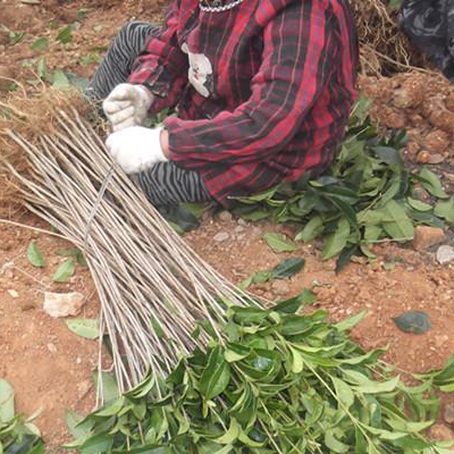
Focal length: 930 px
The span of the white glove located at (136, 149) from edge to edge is 0.10 meters.
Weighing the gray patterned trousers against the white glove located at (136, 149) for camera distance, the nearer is the white glove.
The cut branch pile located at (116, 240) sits 1.56 meters from the camera.
